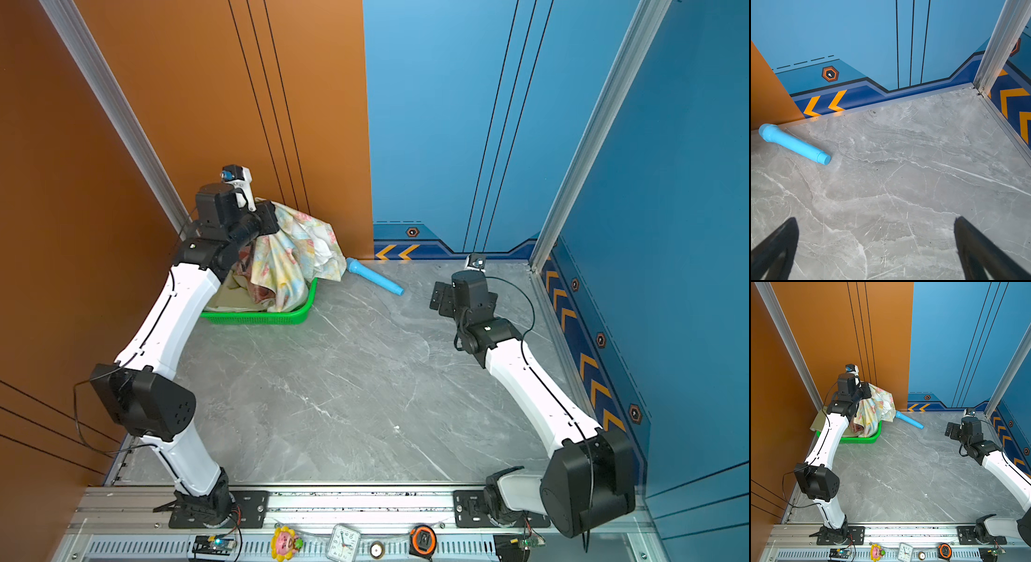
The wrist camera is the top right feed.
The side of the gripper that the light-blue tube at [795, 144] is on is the left.
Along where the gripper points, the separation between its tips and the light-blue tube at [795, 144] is 296 mm.
